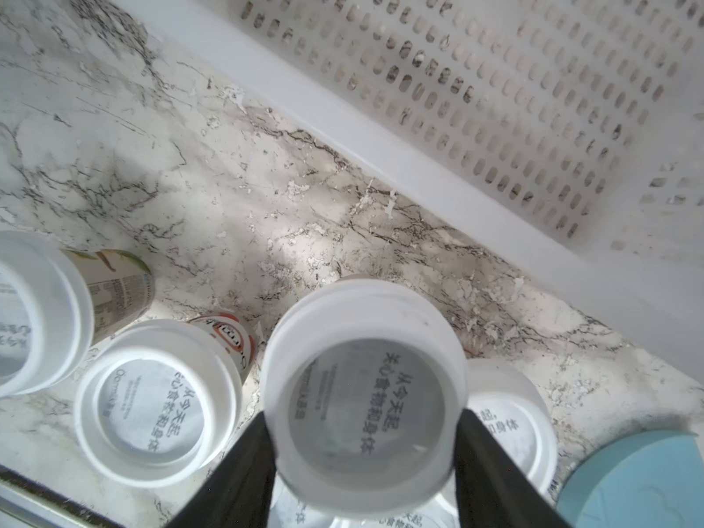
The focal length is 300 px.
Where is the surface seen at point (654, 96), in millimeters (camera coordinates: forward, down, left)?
(188, -102, -197)

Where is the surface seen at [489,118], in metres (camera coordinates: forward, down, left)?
(0.189, -0.088, -0.089)

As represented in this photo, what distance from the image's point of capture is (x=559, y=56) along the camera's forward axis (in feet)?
0.606

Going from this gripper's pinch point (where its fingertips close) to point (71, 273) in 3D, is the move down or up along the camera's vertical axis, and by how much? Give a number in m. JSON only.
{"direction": "up", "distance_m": 0.046}

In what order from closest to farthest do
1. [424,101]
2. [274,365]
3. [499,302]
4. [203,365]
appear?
[274,365]
[203,365]
[424,101]
[499,302]

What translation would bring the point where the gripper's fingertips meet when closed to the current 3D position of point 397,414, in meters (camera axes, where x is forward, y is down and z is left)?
(-0.001, -0.005, -0.012)

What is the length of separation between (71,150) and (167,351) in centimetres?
16.2

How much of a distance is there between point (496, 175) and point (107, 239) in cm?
26.5

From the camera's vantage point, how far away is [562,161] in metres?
0.192

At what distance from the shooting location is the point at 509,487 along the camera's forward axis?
66 mm

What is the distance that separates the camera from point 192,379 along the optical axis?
12.9 centimetres

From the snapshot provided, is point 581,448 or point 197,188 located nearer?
point 197,188

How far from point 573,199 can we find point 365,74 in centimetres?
15.8

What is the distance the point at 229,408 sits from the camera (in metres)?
0.141

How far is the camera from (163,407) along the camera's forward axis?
143 millimetres

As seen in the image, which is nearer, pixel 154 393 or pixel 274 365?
pixel 274 365

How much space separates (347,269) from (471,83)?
137 millimetres

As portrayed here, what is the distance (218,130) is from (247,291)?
10.1cm

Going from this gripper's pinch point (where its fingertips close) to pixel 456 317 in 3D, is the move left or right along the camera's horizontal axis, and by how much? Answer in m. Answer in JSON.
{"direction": "right", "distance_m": 0.072}

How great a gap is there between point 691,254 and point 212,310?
11.07 inches

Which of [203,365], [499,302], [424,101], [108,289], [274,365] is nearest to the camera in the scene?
[274,365]

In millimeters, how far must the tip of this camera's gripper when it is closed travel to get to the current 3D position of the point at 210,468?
186

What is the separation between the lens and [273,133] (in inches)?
7.68

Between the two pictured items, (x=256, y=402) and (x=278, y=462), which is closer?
(x=278, y=462)

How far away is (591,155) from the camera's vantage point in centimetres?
19.3

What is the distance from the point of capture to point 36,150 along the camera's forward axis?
197 mm

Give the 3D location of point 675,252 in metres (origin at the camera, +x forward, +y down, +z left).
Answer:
(0.155, -0.006, -0.174)
